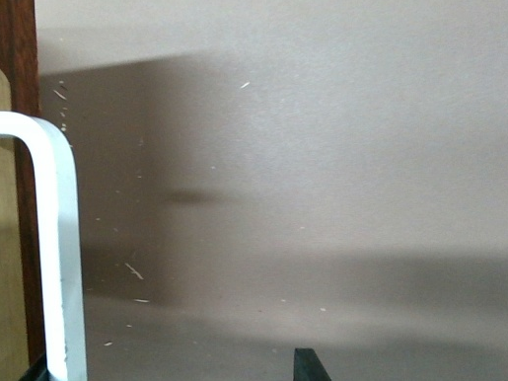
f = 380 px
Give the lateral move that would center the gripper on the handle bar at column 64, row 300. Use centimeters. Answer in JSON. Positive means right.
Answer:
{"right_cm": -3.4}
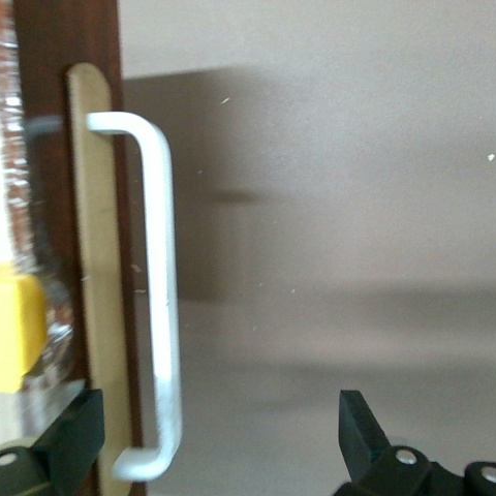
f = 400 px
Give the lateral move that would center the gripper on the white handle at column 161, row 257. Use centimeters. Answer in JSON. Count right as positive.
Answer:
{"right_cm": -2.7}
